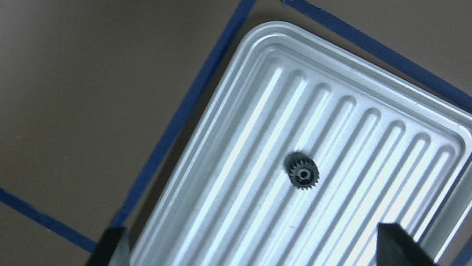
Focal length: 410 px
the black gear at <302, 171> grip opening:
2.0cm
